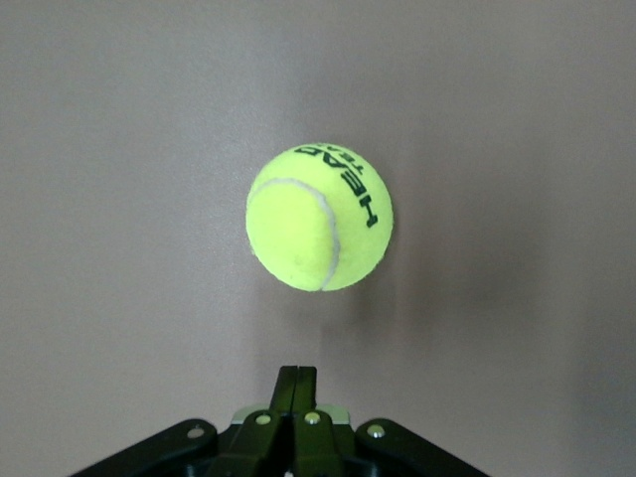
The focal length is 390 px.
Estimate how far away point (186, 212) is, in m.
0.21
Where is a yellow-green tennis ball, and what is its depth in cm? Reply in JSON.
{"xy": [319, 218], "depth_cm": 15.4}
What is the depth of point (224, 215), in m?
0.21
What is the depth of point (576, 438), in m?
0.21
